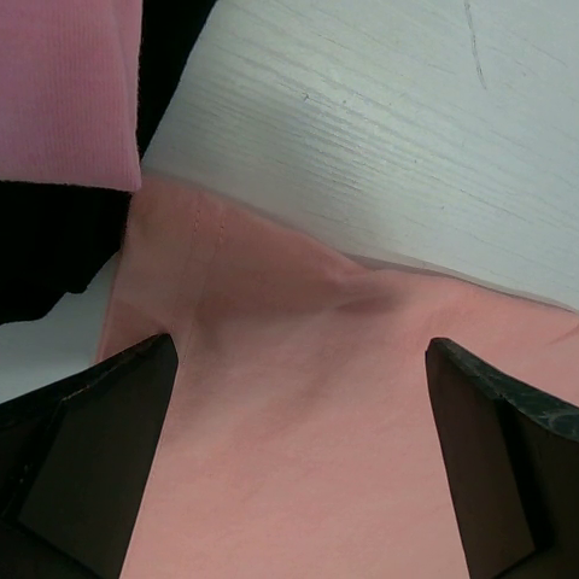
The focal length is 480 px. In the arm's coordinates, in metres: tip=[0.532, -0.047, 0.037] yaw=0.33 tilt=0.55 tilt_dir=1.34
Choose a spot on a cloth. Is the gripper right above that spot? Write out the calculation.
Cloth: pixel (298, 467)
Where the gripper would land: (287, 327)
Error right in the picture ≈ 0.003 m
Error up in the picture ≈ -0.066 m
Picture right, in the arm's axes = (cos(yaw), sin(yaw)) = (cos(0.33), sin(0.33)) = (0.946, 0.324)
Picture up, in the arm's axes = (-sin(yaw), cos(yaw)) = (-0.324, 0.946)
Move = error right * picture right + error up * picture up = 0.003 * (0.946, 0.324) + (-0.066) * (-0.324, 0.946) = (0.024, -0.061) m
New position = tip + move = (0.532, -0.047) + (0.024, -0.061) = (0.556, -0.108) m
Distance to move = sqrt(0.024^2 + (-0.061)^2) = 0.066 m
Lined up (within 0.02 m)? 0.066 >= 0.02, so no
